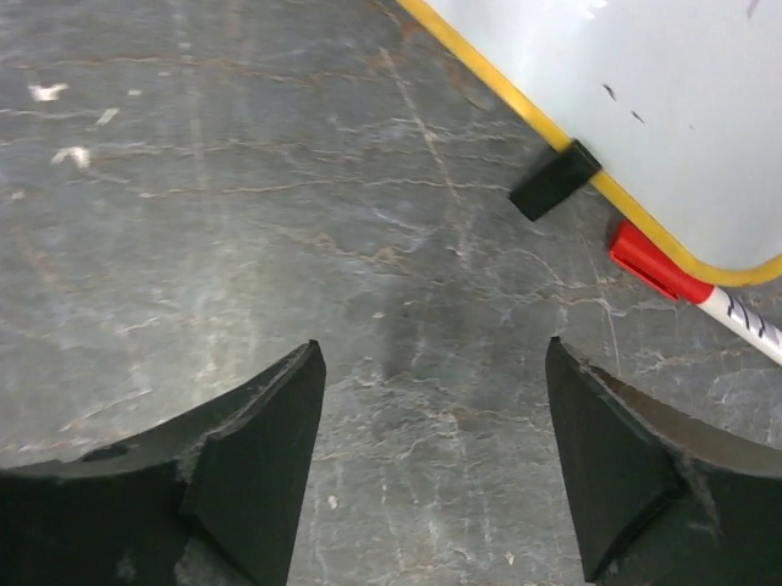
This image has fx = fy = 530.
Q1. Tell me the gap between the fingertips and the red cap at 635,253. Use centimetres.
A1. 9.2

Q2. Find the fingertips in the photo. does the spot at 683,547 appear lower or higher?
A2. lower

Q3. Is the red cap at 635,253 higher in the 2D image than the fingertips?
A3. yes

